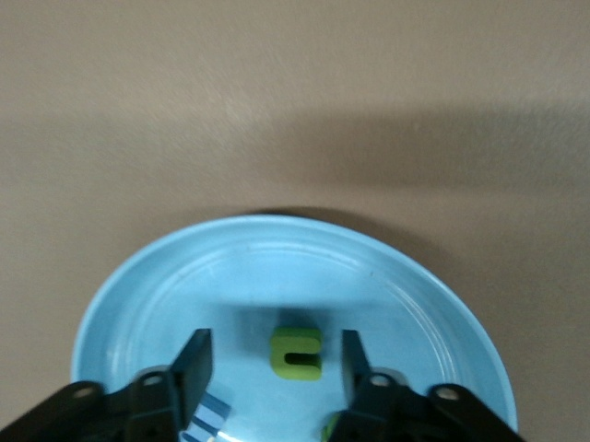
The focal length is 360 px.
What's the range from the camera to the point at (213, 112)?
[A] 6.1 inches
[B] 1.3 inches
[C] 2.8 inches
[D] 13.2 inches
A
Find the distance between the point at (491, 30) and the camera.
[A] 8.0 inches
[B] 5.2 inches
B
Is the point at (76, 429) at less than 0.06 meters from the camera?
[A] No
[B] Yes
A
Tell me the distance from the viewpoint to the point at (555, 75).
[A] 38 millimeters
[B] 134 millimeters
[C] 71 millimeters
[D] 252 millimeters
B
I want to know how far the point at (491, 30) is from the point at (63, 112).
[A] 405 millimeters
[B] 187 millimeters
B
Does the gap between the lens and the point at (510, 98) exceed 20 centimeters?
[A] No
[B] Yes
A
